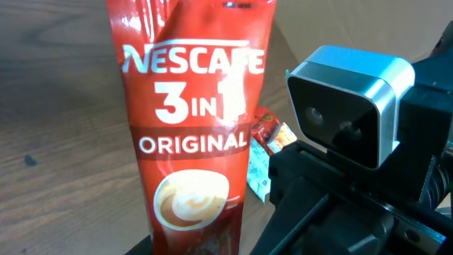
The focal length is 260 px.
Relative to where the gripper currently aims, the packet @ (190, 43) lies 9 mm to the left and 67 mm up.
